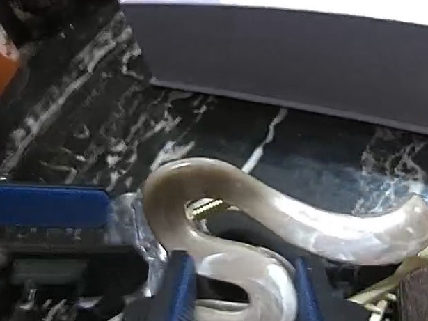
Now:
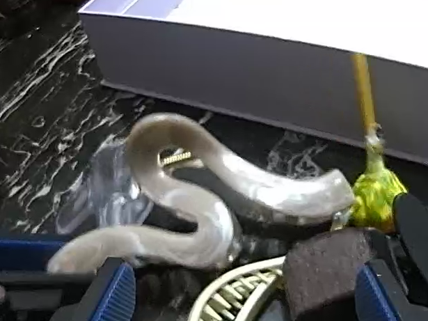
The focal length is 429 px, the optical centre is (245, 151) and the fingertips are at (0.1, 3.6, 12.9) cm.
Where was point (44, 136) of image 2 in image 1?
[89, 148]
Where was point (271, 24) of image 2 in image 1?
[342, 2]
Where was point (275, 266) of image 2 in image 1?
[385, 292]
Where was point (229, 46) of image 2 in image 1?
[298, 29]
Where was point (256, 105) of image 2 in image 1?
[340, 98]
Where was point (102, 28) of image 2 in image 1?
[147, 18]
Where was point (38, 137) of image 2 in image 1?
[83, 150]
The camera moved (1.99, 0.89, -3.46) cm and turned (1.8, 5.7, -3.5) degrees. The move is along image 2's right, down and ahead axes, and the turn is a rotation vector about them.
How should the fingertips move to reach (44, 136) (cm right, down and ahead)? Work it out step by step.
In image 1: (89, 148)
Lens distortion: too large to triangulate
Estimated depth ≈ 25.2 cm
Right of the camera ≈ -12.8 cm
Down from the camera ≈ -1.0 cm
From the fingertips = (right, down, depth) - fingertips = (-12.8, -1.0, 25.2) - (0.1, 3.6, 12.9) = (-12.9, -4.6, 12.3) cm
Would closing now pinch that exact spot? no
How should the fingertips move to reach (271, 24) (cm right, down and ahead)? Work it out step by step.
In image 1: (342, 2)
Lens distortion: too large to triangulate
Estimated depth ≈ 29.5 cm
Right of the camera ≈ 1.9 cm
Down from the camera ≈ -9.0 cm
From the fingertips = (right, down, depth) - fingertips = (1.9, -9.0, 29.5) - (0.1, 3.6, 12.9) = (1.8, -12.6, 16.6) cm
Would closing now pinch that exact spot? no
